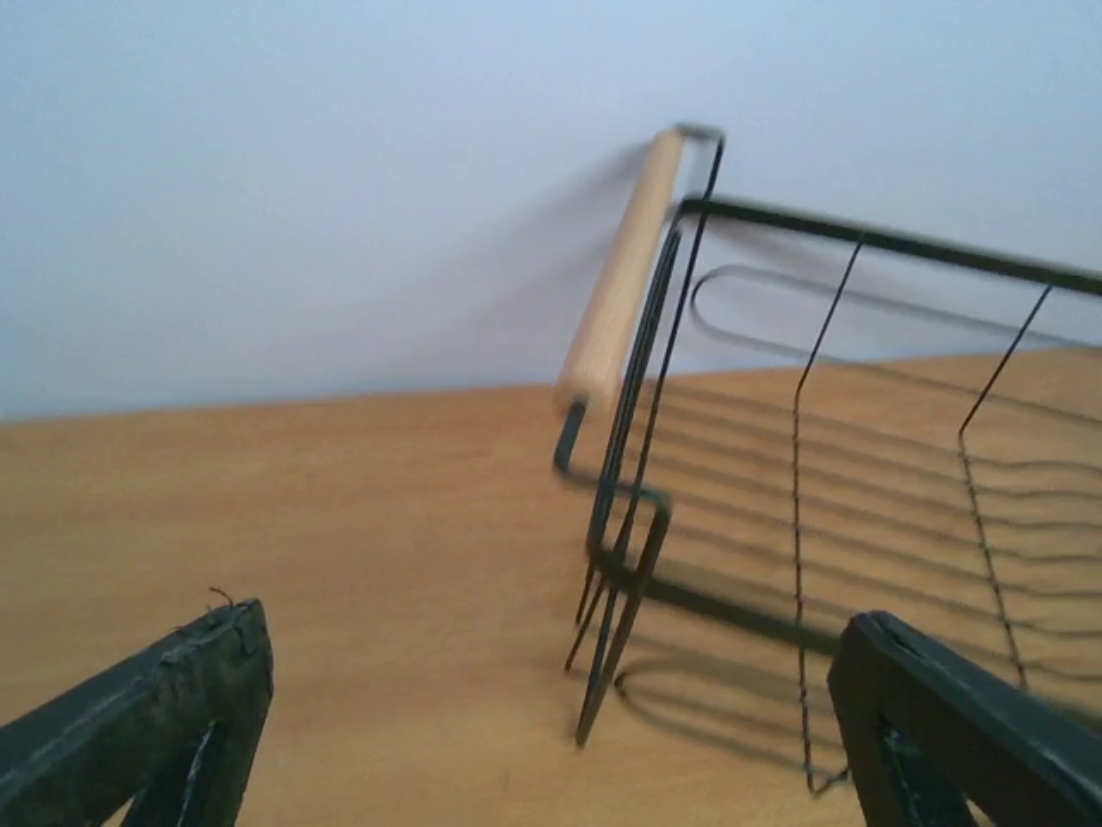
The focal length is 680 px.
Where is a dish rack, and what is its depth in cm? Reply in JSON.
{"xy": [820, 486], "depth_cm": 45.9}
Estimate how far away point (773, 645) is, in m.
0.366
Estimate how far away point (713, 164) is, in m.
0.424
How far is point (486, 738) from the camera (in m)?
0.315
